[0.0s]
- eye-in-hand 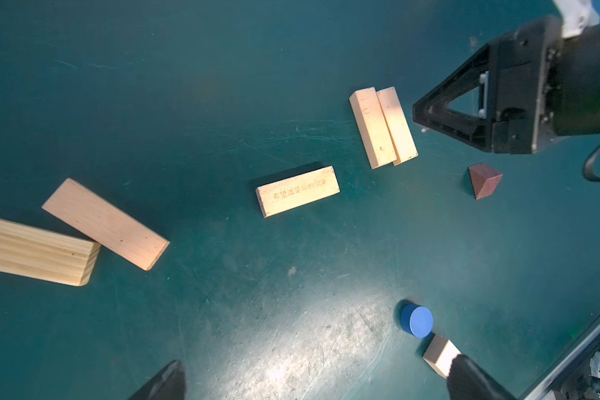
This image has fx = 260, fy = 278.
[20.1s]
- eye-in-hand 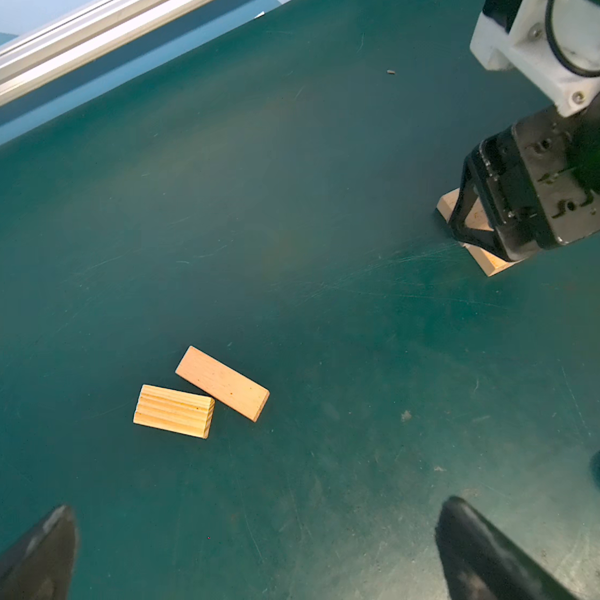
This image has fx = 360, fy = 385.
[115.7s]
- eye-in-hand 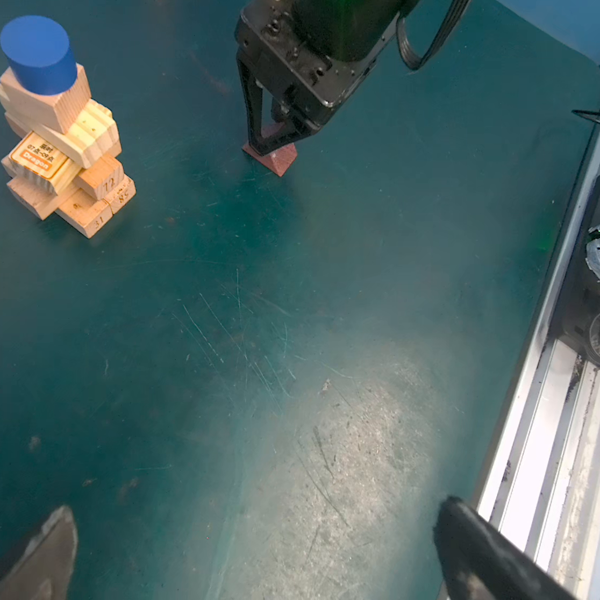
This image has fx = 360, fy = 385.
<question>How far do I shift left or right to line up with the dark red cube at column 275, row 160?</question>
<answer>right 2.2 centimetres</answer>
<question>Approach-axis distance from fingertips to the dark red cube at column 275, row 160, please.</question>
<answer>around 24.9 centimetres</answer>
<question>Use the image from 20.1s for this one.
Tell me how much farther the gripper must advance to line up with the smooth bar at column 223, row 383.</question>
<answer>around 17.3 centimetres</answer>
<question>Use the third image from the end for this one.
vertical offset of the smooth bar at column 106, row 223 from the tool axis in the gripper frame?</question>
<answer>up 0.3 centimetres</answer>
